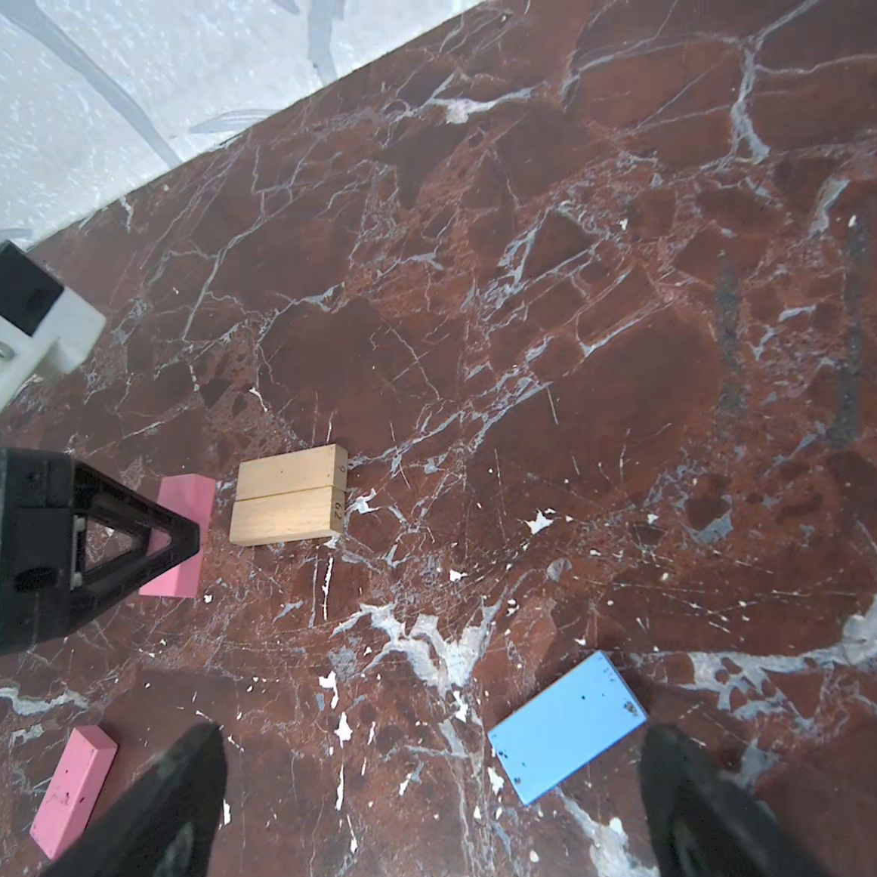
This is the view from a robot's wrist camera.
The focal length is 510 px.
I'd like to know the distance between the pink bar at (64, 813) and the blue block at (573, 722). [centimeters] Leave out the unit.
31.1
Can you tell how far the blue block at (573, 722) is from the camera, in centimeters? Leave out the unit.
20.9
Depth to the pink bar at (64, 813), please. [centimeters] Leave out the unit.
30.7
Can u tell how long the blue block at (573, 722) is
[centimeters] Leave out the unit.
5.9
